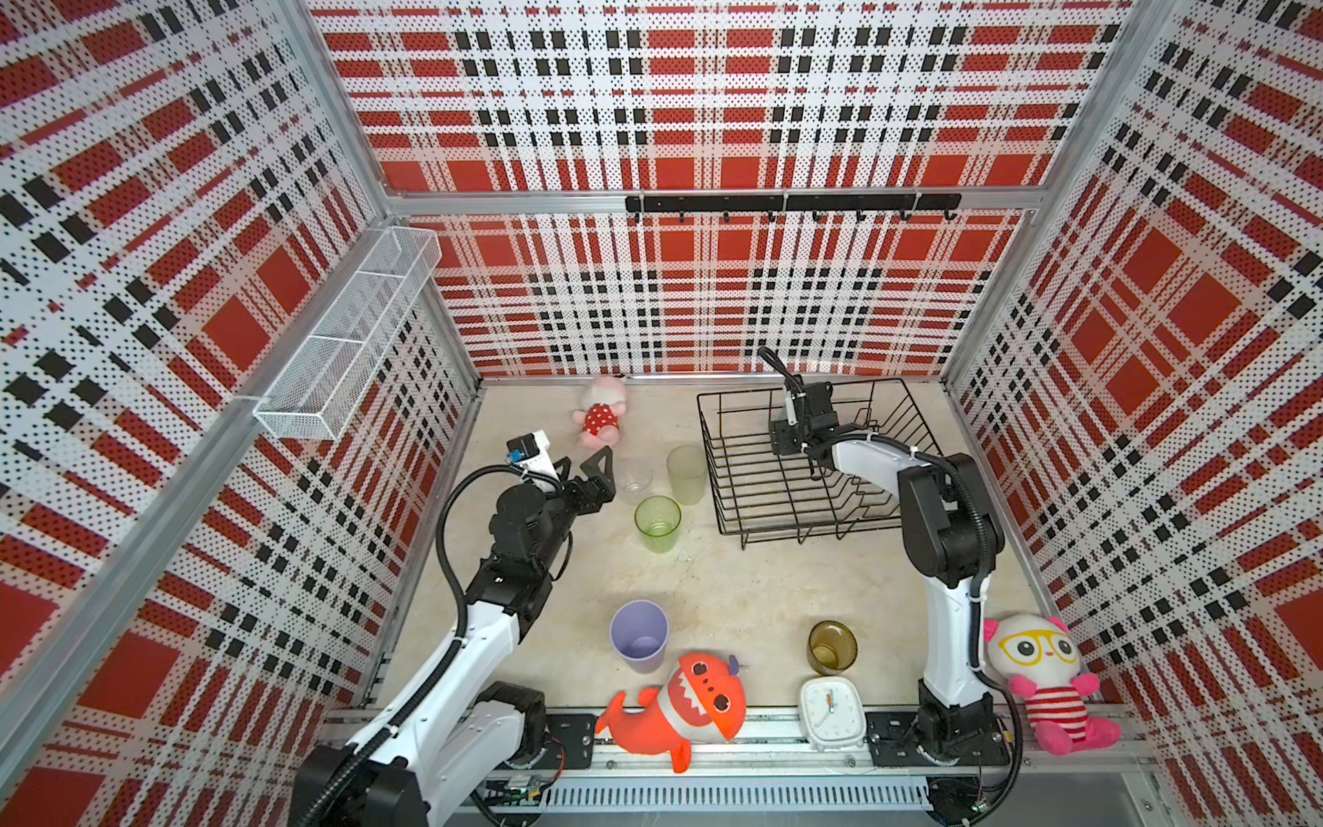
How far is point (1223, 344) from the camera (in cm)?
63.3
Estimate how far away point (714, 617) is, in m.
0.874
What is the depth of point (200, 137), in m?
0.590
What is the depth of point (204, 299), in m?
0.594
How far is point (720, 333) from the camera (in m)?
1.209
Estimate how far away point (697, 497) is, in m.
1.011
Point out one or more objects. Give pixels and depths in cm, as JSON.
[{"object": "olive glass cup", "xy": [832, 648], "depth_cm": 83.4}, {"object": "white kitchen scale", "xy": [834, 708], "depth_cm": 75.1}, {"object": "white wire mesh shelf", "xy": [318, 391], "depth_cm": 70.3}, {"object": "red shark plush toy", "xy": [706, 694], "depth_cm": 71.0}]
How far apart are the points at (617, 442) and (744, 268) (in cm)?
45.6
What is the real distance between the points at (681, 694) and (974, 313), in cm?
99.0
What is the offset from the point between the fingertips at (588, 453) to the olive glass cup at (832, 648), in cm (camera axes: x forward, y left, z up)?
4.2, -39.5, -32.6
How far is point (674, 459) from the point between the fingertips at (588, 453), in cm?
20.9
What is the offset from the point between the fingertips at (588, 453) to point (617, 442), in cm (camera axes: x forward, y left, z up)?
29.2, -0.4, 0.9
